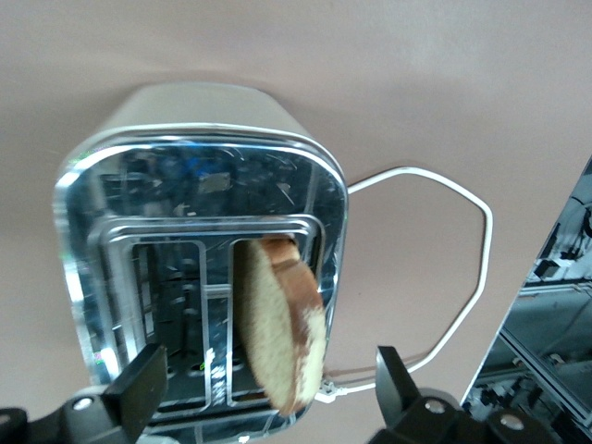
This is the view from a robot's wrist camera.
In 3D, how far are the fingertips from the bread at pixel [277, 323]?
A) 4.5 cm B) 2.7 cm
B
